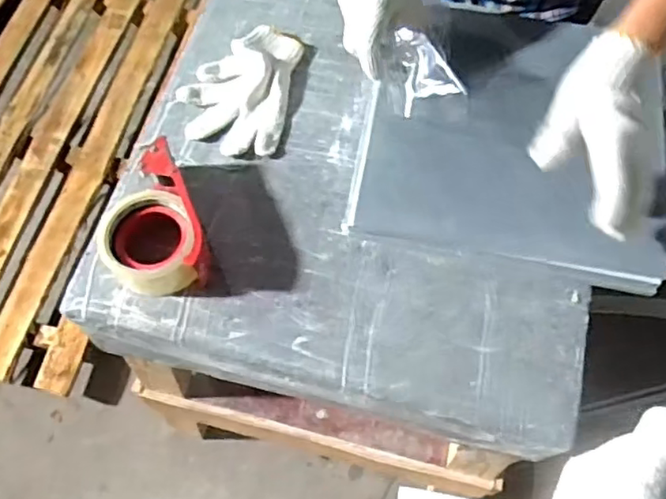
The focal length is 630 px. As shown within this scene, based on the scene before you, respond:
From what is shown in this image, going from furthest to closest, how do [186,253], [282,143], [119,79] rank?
[119,79] → [282,143] → [186,253]

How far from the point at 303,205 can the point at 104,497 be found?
72.2 centimetres

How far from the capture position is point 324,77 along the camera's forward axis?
72.9 cm

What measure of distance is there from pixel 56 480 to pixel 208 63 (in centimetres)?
77.9

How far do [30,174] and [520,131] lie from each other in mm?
983

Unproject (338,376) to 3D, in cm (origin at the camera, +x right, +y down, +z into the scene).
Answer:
(0.5, 11.7, 58.6)

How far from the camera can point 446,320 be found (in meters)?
0.609

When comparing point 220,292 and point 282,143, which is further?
point 282,143

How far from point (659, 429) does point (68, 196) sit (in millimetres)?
1122

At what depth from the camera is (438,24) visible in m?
0.683

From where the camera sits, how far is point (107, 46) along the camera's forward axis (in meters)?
1.403

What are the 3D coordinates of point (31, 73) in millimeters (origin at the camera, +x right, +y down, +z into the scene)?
(-637, -372, 1341)

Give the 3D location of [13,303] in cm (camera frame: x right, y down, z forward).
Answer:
(-58.6, 9.9, 115.9)

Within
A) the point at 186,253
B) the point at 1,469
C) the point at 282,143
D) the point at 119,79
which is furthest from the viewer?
the point at 119,79

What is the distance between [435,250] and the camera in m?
0.634

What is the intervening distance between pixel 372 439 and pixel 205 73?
20.15 inches

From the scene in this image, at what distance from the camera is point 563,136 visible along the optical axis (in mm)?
554

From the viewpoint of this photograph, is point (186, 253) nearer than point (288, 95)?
Yes

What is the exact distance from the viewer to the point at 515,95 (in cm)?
66.0

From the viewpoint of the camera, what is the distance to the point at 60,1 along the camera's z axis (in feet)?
4.742

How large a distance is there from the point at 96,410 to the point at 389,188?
0.784 m

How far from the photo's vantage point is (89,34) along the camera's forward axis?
1405 millimetres

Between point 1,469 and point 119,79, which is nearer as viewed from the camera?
point 1,469
